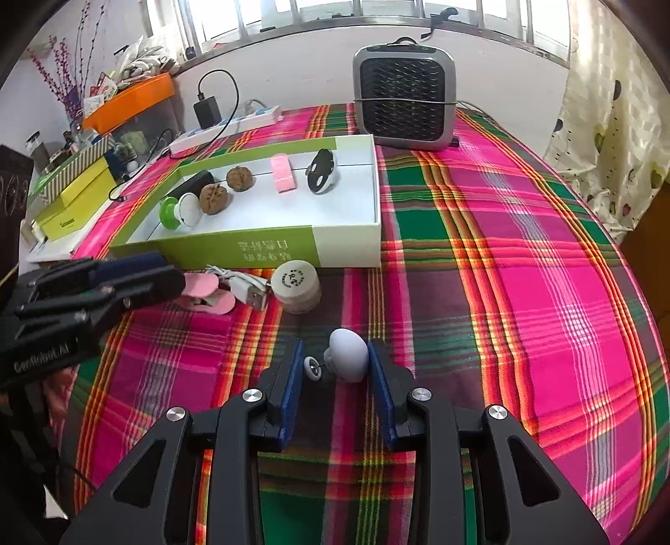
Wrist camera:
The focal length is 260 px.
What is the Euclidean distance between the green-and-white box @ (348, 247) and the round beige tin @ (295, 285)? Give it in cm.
3.7
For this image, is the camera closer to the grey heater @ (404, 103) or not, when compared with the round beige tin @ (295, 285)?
No
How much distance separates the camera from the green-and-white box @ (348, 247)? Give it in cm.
14.9
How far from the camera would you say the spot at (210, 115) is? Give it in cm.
40.5
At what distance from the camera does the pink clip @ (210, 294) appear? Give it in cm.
14.3
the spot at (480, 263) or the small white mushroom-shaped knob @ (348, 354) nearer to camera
small white mushroom-shaped knob @ (348, 354)
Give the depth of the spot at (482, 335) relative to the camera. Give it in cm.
12.3
